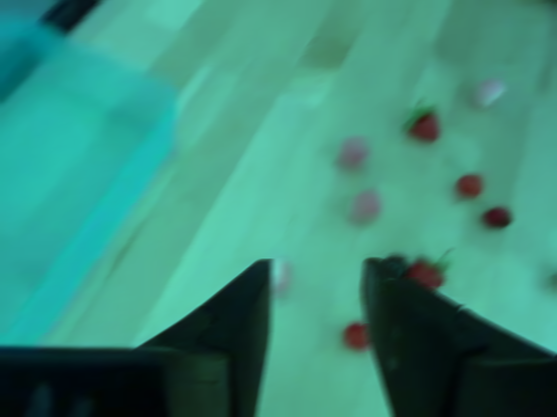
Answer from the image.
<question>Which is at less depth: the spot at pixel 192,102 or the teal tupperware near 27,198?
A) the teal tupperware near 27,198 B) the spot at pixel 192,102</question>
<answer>A)</answer>
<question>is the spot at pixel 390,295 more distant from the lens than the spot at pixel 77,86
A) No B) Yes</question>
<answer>A)</answer>
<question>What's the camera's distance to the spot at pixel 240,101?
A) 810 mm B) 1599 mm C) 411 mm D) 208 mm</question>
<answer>C)</answer>
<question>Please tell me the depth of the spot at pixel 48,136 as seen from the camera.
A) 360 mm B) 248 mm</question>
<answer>A)</answer>
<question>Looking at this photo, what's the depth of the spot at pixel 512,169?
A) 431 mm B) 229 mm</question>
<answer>A)</answer>
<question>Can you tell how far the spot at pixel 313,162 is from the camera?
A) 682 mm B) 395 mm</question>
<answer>B)</answer>
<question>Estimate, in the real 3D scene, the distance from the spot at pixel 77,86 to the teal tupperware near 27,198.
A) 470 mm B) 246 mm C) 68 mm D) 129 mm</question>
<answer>D)</answer>
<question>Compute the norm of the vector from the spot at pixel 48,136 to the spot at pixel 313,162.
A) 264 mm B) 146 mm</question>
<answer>A)</answer>
